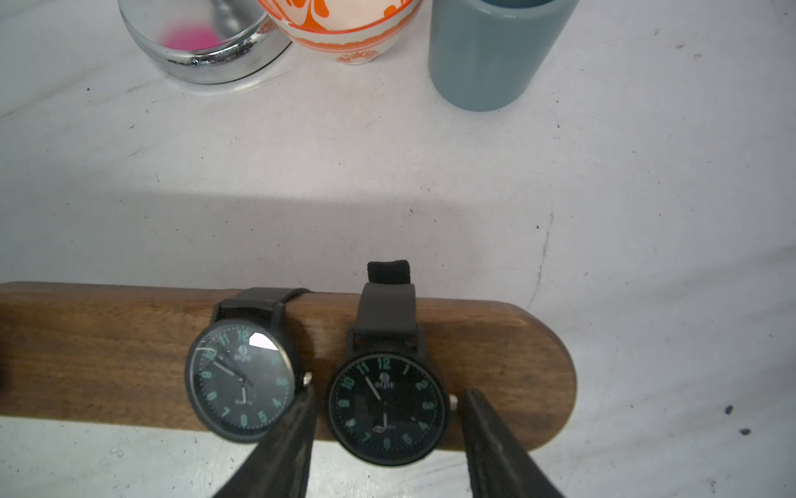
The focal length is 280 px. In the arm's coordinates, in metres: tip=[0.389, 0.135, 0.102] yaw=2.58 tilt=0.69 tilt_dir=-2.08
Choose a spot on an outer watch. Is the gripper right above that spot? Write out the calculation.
Outer watch: pixel (388, 408)
Going straight down, the gripper lands at: (388, 408)
Offset right in the image ≈ 0.000 m
Offset up in the image ≈ 0.001 m
Image right, in the arm's axes = (cos(yaw), sin(yaw)) = (cos(2.58), sin(2.58)) = (-0.846, 0.533)
Image up, in the arm's axes = (-sin(yaw), cos(yaw)) = (-0.533, -0.846)
Move = offset right × image right + offset up × image up = 0.000 × (-0.846, 0.533) + 0.001 × (-0.533, -0.846) = (-0.001, -0.001) m
Target = tip + move = (0.389, 0.135) + (-0.001, -0.001) = (0.388, 0.134) m
Distance to move = √((-0.001)² + (-0.001)²) = 0.001 m
Lined up (within 0.02 m)? 0.001 < 0.02, so yes
